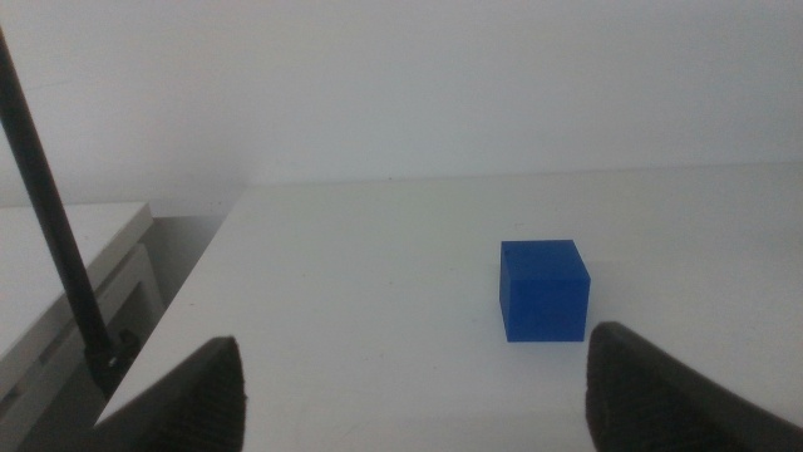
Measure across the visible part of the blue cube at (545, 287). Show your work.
True span ≈ 7.0 cm
Endpoints: (545, 240), (545, 340)
Apparent span = 340 - 240 = 100 px
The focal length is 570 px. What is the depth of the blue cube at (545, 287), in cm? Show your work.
Distance = focal length × true span / apparent span = 570 × 7.0 / 100 = 39.9 cm
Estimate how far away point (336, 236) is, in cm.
54.4
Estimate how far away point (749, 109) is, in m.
0.603
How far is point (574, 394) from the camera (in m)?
0.342
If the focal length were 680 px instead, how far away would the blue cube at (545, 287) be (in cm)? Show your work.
Distance = focal length × true span / apparent span = 680 × 7.0 / 100 = 47.6 cm
